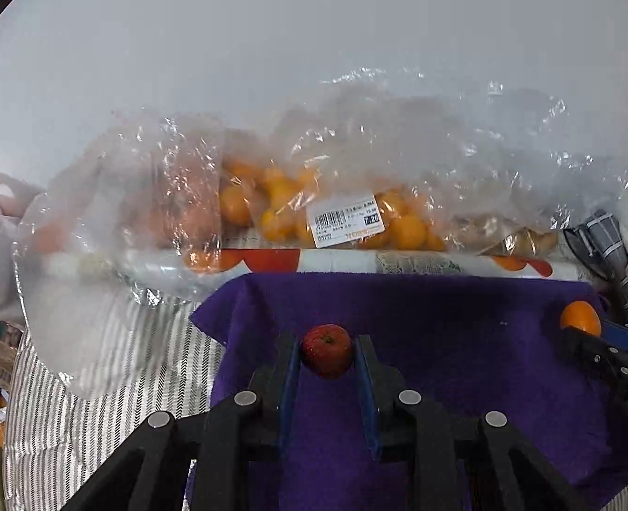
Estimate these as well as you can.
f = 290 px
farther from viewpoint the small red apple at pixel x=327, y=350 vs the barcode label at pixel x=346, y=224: The barcode label.
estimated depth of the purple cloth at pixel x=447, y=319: 19 centimeters.
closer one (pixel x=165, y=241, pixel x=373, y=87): Pixel x=165, y=241.
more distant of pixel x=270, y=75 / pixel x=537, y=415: Pixel x=270, y=75.
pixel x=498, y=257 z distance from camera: 22 centimeters.
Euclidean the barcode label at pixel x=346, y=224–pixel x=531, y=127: 20 centimeters.
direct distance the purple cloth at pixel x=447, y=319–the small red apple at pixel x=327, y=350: 12 centimeters.
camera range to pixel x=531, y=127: 19 centimeters.
